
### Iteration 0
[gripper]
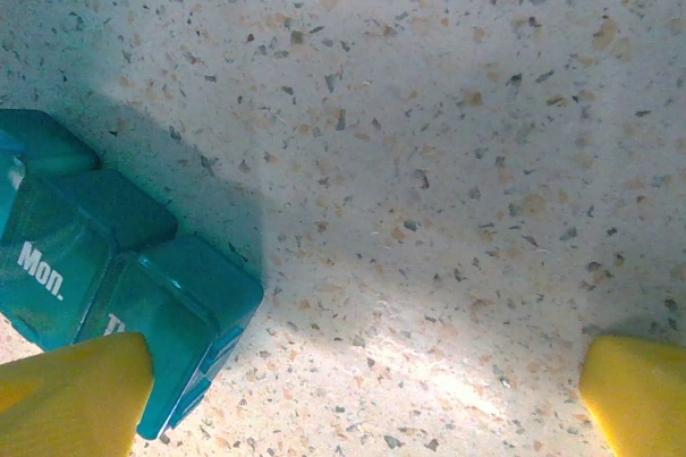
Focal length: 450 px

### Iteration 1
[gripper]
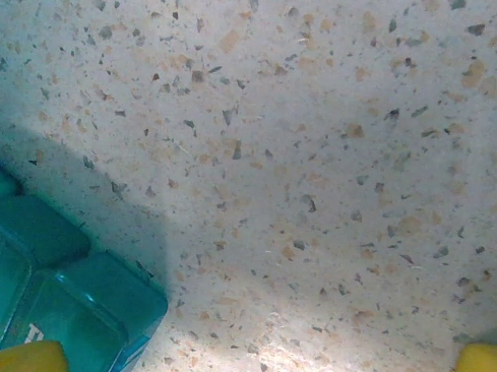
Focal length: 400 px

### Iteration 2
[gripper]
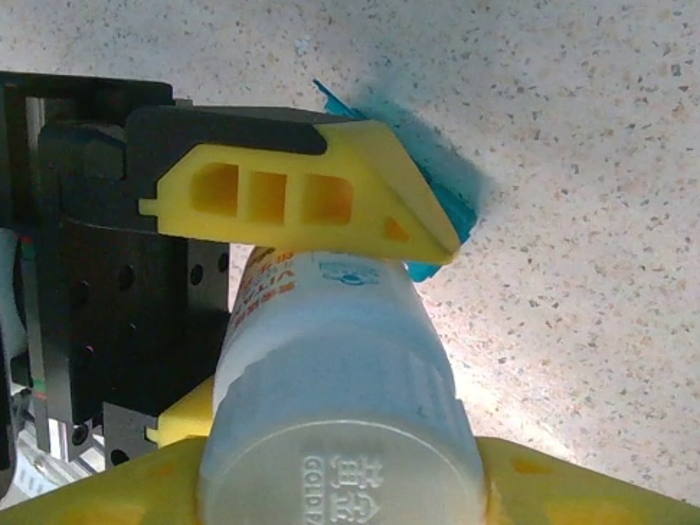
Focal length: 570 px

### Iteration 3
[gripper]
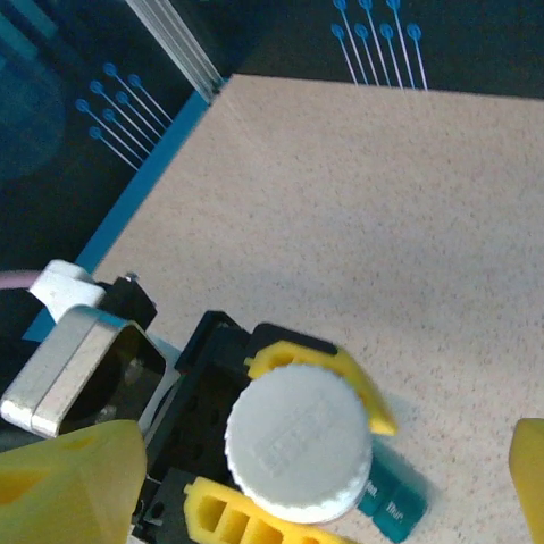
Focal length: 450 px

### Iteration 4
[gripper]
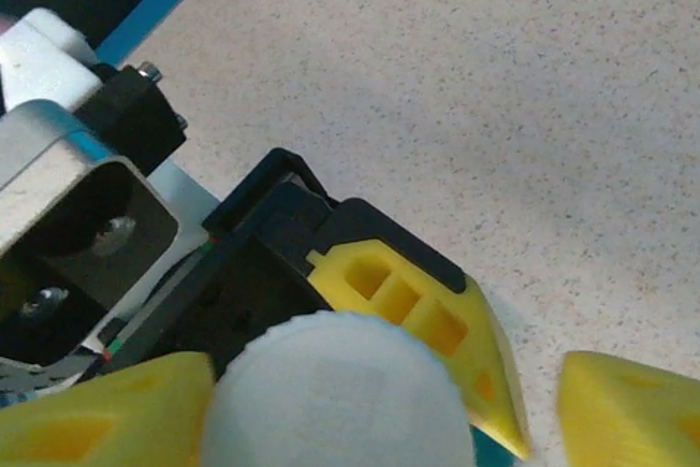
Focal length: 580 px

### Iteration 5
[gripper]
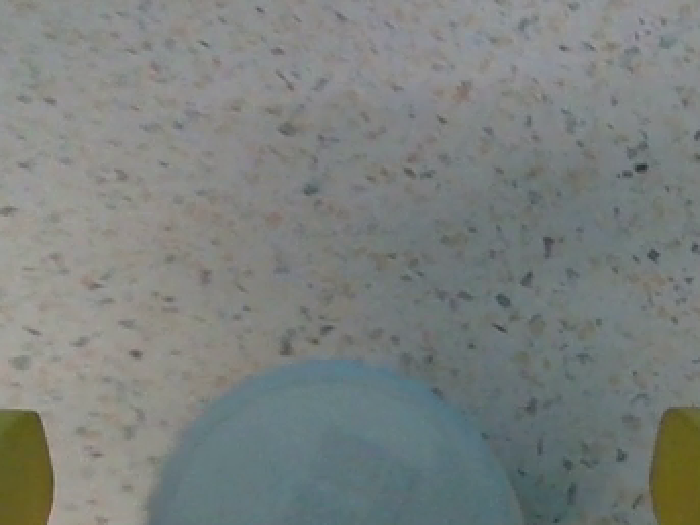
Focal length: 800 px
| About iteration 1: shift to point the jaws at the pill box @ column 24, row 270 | left by 0.058 m / up by 0.017 m |
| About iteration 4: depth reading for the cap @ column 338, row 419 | 0.082 m |
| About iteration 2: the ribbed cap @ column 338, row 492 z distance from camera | 0.075 m |
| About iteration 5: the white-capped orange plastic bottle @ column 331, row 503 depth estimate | 0.081 m |
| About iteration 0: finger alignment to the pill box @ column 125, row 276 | left by 0.053 m / up by 0.013 m |
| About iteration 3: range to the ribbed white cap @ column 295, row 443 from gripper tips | 0.032 m |
